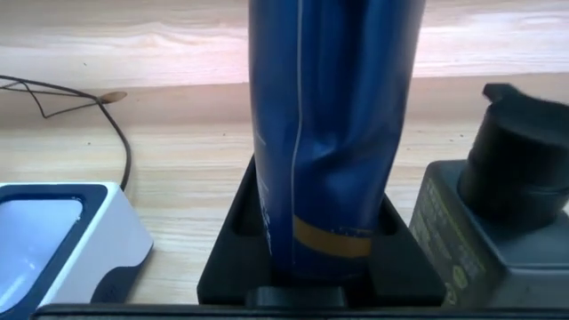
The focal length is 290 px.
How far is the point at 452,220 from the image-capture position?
11.7cm

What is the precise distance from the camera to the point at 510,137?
9.1cm

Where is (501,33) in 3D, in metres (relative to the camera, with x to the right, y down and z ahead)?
(0.317, -0.183, 0.412)

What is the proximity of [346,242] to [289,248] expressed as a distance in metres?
0.013

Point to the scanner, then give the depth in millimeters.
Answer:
[53, 240], 163 millimeters

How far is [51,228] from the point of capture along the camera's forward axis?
0.552ft

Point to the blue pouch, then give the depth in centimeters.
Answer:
(333, 124), 4.9 centimeters

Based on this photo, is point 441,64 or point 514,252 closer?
point 514,252

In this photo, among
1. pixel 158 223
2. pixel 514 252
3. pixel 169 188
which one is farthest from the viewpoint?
pixel 169 188

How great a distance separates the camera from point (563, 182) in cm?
8.8

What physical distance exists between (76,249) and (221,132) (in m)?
0.228

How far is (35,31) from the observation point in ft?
1.525

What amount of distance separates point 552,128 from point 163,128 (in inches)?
15.14

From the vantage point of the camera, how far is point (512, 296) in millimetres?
95

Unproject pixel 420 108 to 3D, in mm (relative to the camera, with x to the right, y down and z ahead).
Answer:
(184, -69, 382)

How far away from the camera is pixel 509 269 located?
92 mm

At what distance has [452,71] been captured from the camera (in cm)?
44.9

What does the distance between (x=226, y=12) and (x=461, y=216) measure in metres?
0.413

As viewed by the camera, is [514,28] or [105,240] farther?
[514,28]
